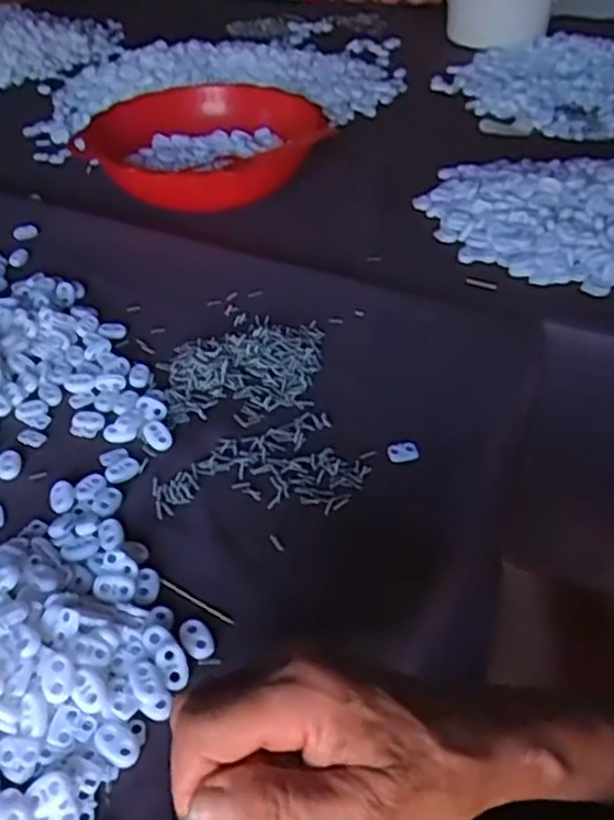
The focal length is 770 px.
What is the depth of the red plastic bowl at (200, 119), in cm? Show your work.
Edge pixels: (75, 139), (324, 138)
Physical size ~ 25.9 cm
Size in the image = sqrt((324 - 75)**2 + (139 - 138)**2) = 249 px
Depth = focal length * physical size / size in the image = 770 * 25.9 / 249 = 80.1 cm
